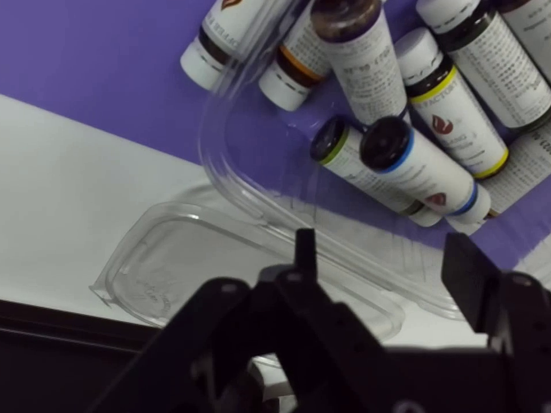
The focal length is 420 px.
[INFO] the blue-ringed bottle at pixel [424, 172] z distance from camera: 17.3 centimeters.
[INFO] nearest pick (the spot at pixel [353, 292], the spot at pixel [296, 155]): The spot at pixel [296, 155].
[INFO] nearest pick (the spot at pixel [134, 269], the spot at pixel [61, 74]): The spot at pixel [61, 74].
